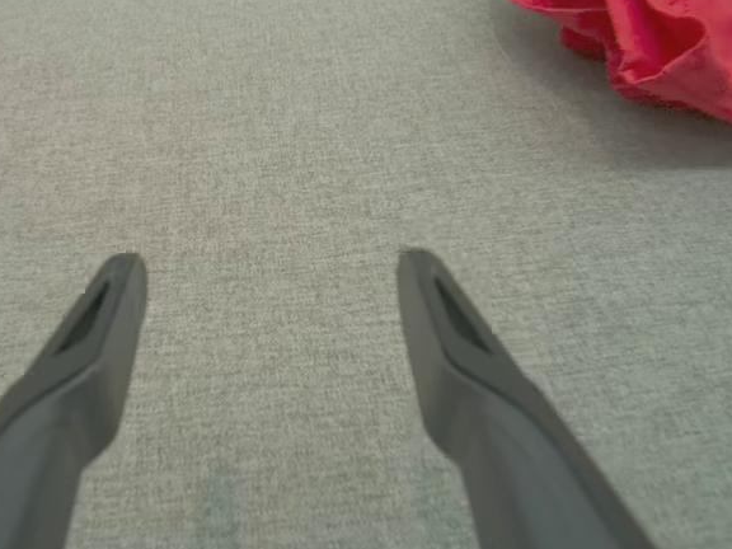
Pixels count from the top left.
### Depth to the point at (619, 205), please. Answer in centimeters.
20.6 cm

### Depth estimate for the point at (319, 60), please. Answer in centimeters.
25.4 cm

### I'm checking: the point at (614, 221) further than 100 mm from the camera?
yes

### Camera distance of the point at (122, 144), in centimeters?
21.1 cm

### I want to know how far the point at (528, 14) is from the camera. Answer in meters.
0.286 m

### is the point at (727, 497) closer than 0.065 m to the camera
no

